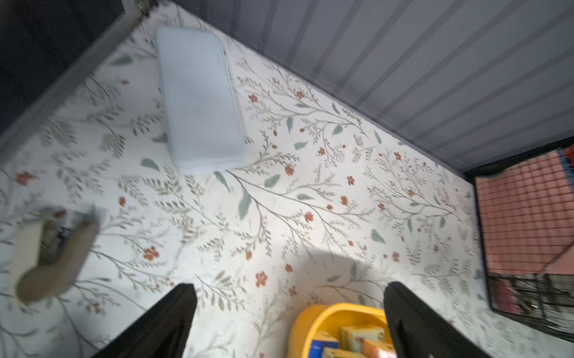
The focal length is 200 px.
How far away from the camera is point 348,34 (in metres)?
0.33

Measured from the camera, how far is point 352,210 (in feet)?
1.09

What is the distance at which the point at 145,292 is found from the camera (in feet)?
0.67

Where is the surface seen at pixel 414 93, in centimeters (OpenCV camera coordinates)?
(24.2, -15.1, 38.0)

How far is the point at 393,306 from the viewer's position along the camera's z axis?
0.09m

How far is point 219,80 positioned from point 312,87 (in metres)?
0.18

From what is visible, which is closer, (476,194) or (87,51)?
(87,51)

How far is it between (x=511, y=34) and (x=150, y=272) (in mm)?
532

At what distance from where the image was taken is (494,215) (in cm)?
42.7

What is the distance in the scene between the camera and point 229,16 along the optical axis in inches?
13.86

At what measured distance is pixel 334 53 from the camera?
359mm

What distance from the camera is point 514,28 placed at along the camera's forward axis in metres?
0.27

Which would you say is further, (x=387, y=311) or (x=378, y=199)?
(x=378, y=199)

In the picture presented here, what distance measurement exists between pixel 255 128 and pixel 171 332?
0.27 meters

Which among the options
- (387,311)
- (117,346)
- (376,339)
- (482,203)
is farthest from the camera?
(482,203)

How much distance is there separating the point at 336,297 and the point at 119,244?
10.47 inches

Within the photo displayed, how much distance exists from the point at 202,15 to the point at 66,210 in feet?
1.15

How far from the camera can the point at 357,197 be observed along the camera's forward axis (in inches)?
13.54

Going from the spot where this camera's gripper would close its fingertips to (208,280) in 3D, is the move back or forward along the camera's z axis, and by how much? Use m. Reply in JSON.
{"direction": "forward", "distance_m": 0.132}

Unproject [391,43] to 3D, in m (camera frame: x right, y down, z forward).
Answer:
(0.169, -0.204, 0.323)

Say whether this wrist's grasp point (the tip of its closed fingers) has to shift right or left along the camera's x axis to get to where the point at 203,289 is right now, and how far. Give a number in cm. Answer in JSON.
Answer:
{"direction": "left", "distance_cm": 9.2}

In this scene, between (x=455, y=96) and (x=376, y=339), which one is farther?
(x=455, y=96)

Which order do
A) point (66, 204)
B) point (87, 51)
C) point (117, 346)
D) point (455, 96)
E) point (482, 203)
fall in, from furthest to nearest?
point (482, 203), point (455, 96), point (87, 51), point (66, 204), point (117, 346)

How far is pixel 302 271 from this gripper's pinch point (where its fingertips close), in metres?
0.19

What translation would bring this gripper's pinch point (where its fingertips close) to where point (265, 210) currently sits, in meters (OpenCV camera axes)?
(-0.028, -0.010, 0.182)

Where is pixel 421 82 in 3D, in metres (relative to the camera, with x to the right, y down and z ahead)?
(0.241, -0.162, 0.361)

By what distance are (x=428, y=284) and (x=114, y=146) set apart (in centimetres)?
49.8
